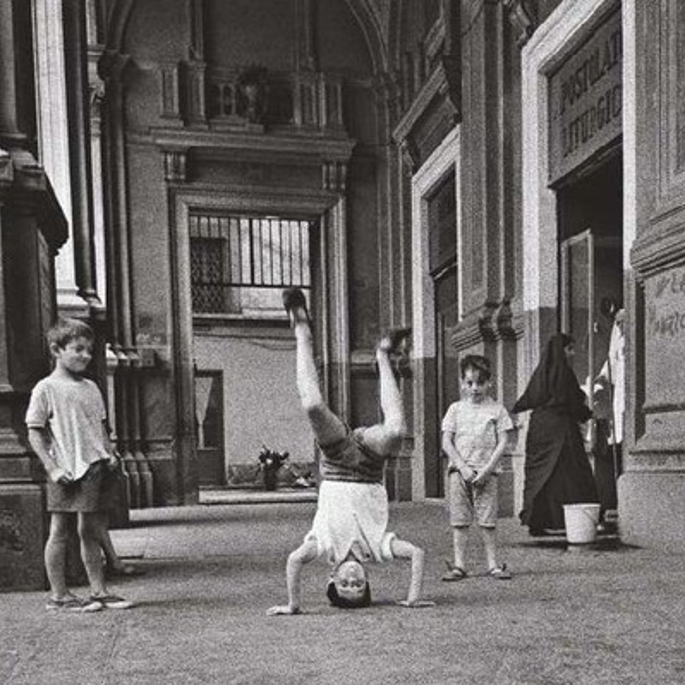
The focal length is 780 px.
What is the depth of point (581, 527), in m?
5.441
